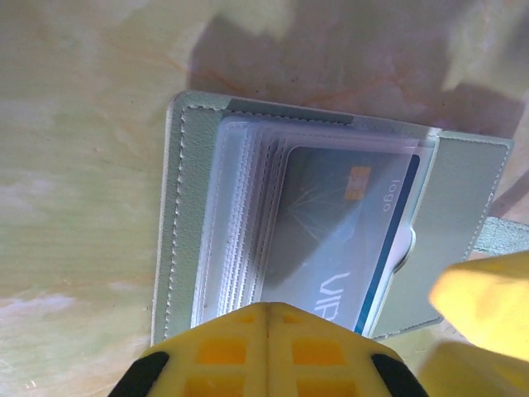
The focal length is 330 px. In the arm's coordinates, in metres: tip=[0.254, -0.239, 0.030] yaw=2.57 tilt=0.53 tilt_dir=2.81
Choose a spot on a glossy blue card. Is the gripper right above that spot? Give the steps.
Glossy blue card: at (331, 240)
Where the gripper would land: (261, 292)
Offset right in the picture ≈ 0.025 m
Offset up in the picture ≈ 0.011 m
Picture right, in the arm's axes = (cos(yaw), sin(yaw)) = (cos(2.57), sin(2.57)) = (-0.841, 0.541)
Picture up, in the arm's axes = (-sin(yaw), cos(yaw)) = (-0.541, -0.841)
Move = offset right · picture right + offset up · picture up = 0.025 · (-0.841, 0.541) + 0.011 · (-0.541, -0.841) = (-0.027, 0.004) m
Target = tip + move = (0.254, -0.239) + (-0.027, 0.004) = (0.227, -0.235) m
Distance to move = √((-0.027)² + 0.004²) = 0.027 m
Lined up (within 0.02 m)? 0.027 ≥ 0.02, so no
